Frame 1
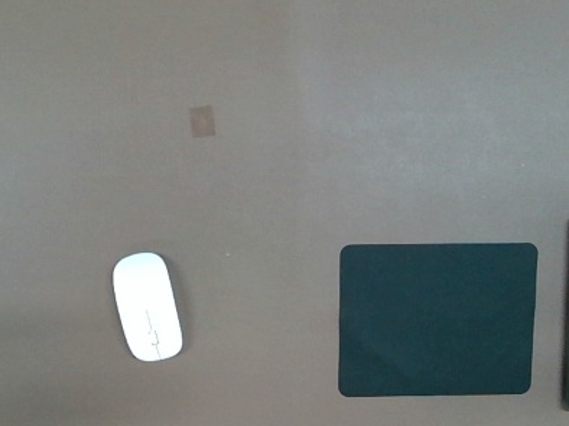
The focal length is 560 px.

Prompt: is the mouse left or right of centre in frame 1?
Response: Left.

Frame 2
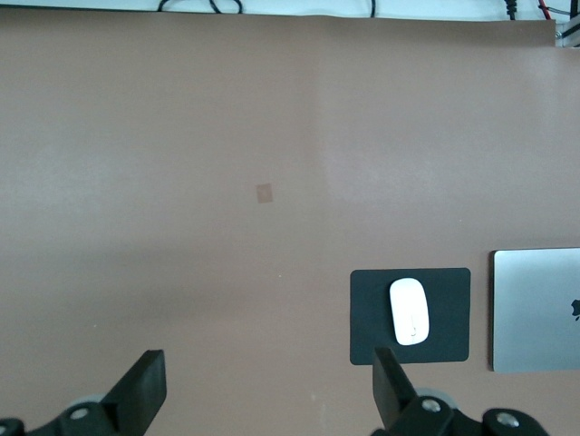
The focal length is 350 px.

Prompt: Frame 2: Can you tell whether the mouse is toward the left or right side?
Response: Right.

